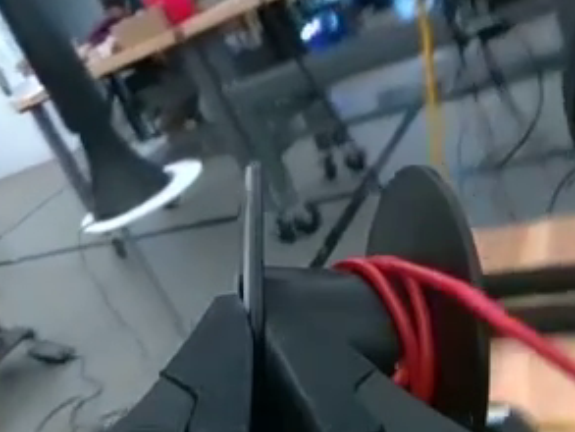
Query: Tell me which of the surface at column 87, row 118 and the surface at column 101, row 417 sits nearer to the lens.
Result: The surface at column 87, row 118.
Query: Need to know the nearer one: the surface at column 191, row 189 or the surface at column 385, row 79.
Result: The surface at column 385, row 79.
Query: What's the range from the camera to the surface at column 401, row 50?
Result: ~7 ft.
